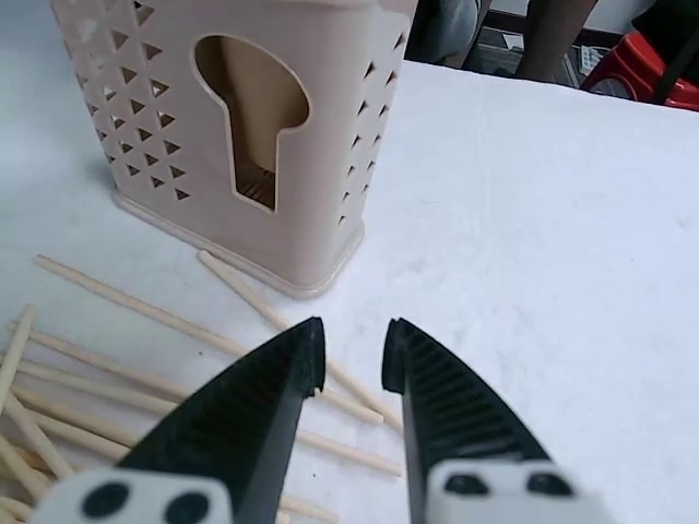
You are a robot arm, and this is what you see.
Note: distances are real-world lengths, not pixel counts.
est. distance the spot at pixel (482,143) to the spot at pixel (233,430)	347 mm
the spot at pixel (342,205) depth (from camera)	234 mm
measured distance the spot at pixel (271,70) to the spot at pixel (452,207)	199 mm
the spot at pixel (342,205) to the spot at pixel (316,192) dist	26 mm
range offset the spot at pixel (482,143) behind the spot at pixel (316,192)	180 mm
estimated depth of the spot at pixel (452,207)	343 mm
